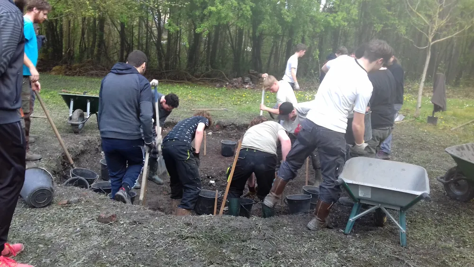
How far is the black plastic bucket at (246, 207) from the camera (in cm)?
448.0
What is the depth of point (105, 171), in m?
5.469
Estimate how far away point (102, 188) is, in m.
4.750
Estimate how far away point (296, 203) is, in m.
4.367
